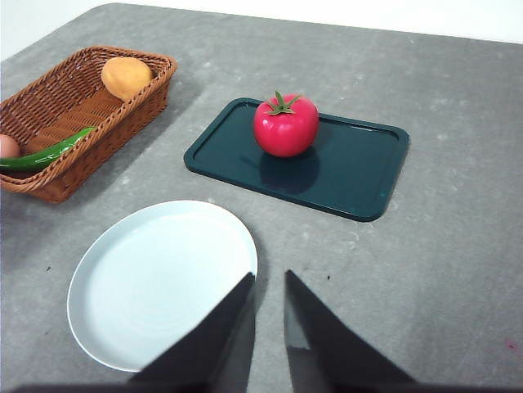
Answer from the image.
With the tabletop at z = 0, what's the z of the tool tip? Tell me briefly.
The tool tip's height over the tabletop is 21.6cm.
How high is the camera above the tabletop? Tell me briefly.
The lens's height over the tabletop is 32.8cm.
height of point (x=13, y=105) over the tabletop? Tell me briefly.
Point (x=13, y=105) is 5.6cm above the tabletop.
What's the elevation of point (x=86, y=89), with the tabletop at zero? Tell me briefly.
Measured up from the tabletop, point (x=86, y=89) is at 1.9cm.
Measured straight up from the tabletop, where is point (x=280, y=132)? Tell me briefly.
Point (x=280, y=132) is 5.6cm above the tabletop.
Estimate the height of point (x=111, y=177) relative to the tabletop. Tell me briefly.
Point (x=111, y=177) is 0.0cm above the tabletop.
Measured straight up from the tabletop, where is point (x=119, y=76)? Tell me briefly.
Point (x=119, y=76) is 6.4cm above the tabletop.
